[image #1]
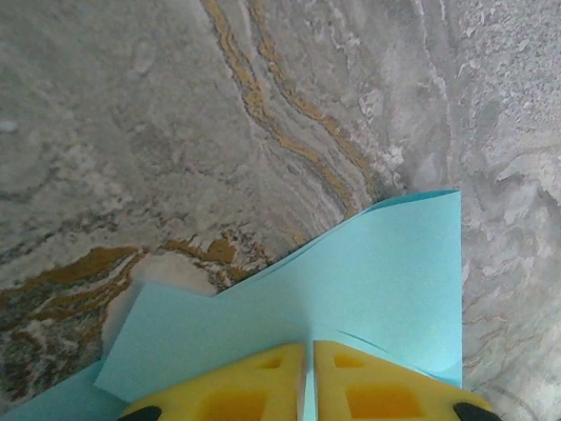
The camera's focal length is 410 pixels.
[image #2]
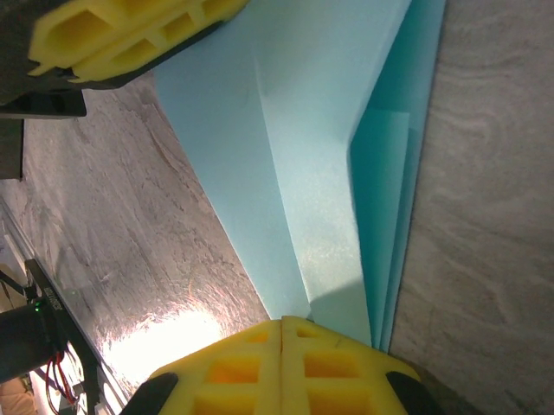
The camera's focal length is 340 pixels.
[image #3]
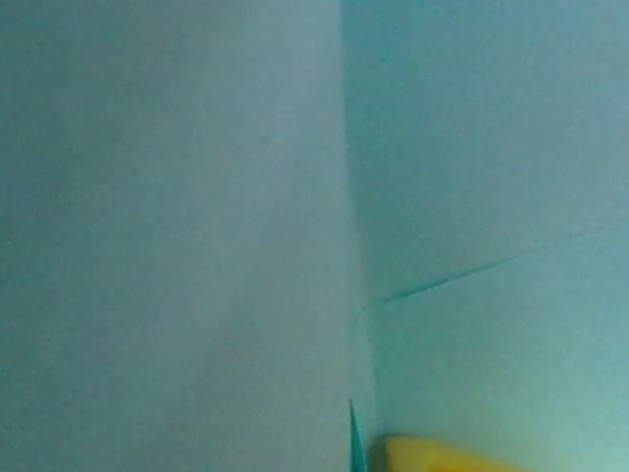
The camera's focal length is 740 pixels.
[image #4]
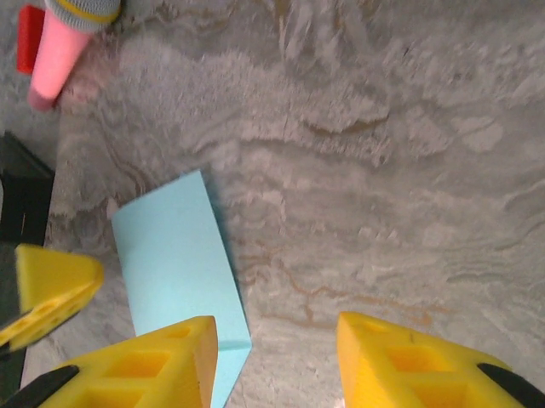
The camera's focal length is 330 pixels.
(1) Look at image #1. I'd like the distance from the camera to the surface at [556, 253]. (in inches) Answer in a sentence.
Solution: Seen from the camera, the surface at [556, 253] lies at a depth of 7.7 inches.
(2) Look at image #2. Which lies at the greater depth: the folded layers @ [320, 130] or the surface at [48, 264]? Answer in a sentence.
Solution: From the camera's viewpoint, the farther of the folded layers @ [320, 130] and the surface at [48, 264] is the surface at [48, 264].
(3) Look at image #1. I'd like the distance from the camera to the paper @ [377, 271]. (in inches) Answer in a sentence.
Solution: From where the picture was taken, the paper @ [377, 271] is about 3.9 inches away.
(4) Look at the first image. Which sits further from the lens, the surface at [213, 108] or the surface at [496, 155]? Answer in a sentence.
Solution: Of the surface at [496, 155] and the surface at [213, 108], the more remote from the camera is the surface at [496, 155].
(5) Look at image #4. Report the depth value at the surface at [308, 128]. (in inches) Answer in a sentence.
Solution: Looking through the camera, the surface at [308, 128] is about 6.1 inches away.
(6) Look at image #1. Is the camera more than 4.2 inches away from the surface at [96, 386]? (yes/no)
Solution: no
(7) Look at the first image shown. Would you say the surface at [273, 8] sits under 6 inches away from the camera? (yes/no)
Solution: yes
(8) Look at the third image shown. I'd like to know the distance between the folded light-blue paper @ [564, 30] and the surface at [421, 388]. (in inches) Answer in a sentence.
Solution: The distance from the folded light-blue paper @ [564, 30] to the surface at [421, 388] is 1.7 inches.
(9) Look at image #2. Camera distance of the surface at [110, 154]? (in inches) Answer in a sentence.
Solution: Measured from the camera, the surface at [110, 154] is 6.6 inches away.
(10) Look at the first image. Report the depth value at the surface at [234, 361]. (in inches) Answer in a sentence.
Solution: Measured from the camera, the surface at [234, 361] is 3.1 inches away.
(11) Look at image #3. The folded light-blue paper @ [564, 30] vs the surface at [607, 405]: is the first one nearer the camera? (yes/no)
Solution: yes
